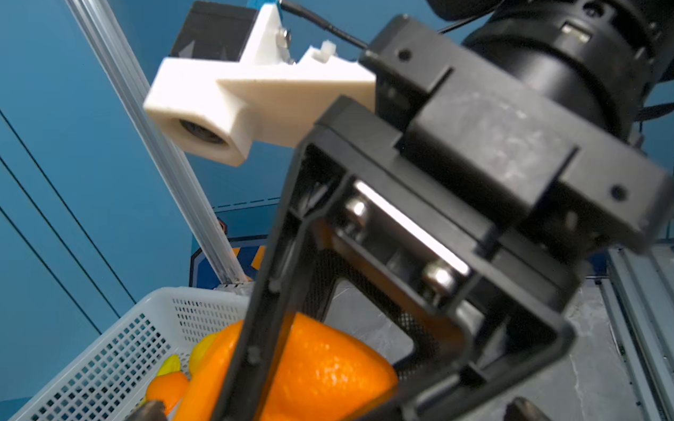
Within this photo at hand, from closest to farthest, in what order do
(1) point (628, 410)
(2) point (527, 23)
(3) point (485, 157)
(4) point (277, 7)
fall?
(3) point (485, 157)
(2) point (527, 23)
(4) point (277, 7)
(1) point (628, 410)

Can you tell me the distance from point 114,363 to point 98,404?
0.06m

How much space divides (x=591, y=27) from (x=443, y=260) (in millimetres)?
78

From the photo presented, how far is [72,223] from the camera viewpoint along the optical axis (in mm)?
573

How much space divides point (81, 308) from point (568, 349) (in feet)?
2.27

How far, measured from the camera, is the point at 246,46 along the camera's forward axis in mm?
119

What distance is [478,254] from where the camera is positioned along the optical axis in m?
0.07

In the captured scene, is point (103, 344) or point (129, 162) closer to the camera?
point (103, 344)

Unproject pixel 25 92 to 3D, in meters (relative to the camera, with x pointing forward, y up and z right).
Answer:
(0.533, 0.163, -0.464)

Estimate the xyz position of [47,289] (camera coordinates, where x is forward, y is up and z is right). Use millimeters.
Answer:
(535, -112, -435)

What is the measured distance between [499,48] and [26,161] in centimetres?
65.9

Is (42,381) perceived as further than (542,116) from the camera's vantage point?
Yes

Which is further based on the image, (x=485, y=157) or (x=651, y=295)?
(x=651, y=295)

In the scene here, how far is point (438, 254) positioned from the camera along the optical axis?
0.07 metres

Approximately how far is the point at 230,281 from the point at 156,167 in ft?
0.95

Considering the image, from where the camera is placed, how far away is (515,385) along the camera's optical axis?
0.209 feet

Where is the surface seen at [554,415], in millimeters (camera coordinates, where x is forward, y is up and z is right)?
(369, -199, 226)

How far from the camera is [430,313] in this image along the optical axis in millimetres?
72

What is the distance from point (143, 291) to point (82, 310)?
0.355 feet

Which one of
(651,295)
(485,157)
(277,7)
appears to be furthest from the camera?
(651,295)

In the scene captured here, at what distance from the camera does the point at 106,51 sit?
624mm

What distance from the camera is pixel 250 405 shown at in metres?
0.08

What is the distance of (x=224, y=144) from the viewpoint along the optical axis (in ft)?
0.44
